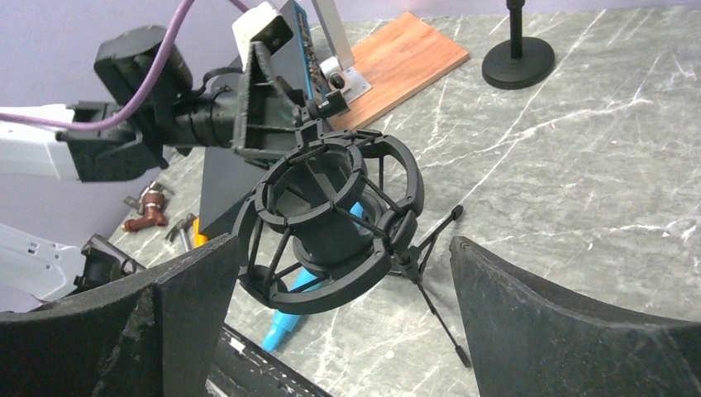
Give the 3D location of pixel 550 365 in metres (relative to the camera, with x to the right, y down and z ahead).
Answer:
(0.039, 0.034, 0.071)

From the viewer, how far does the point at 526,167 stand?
488mm

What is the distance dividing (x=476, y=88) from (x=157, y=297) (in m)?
0.603

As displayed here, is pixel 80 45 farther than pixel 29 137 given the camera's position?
Yes

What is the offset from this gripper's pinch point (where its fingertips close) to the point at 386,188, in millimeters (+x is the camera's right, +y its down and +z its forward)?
(51, -31, 410)

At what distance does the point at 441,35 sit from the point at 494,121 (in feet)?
0.791

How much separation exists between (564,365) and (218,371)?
53.4 centimetres

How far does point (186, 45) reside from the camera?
2.772 ft

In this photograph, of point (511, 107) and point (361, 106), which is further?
point (361, 106)

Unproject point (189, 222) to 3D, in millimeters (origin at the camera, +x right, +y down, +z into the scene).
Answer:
(-322, 48, 687)

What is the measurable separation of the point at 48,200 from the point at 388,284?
0.700m

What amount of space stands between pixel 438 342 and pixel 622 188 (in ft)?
0.943

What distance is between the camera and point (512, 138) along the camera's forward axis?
52.1 cm

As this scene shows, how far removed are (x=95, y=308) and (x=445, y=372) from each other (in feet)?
1.302

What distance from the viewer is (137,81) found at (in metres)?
0.313

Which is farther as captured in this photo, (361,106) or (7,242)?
(361,106)

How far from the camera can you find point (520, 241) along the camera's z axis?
1.440ft

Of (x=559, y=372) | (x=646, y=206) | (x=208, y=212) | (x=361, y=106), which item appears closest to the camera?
(x=559, y=372)

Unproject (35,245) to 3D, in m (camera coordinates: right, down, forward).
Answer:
(-0.412, 0.062, 0.454)

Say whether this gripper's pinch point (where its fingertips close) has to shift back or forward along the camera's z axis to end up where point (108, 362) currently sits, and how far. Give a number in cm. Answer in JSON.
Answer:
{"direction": "back", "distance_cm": 7.7}

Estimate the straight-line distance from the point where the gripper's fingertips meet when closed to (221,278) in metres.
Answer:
0.049

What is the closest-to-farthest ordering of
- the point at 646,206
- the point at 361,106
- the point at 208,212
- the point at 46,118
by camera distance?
the point at 46,118, the point at 646,206, the point at 208,212, the point at 361,106

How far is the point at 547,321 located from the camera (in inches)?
2.83

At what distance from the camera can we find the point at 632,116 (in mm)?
470

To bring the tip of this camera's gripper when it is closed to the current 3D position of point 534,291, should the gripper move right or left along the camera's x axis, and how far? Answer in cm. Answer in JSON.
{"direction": "right", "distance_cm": 4.9}

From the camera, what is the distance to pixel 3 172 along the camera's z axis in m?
0.338

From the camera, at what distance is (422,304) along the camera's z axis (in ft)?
1.458
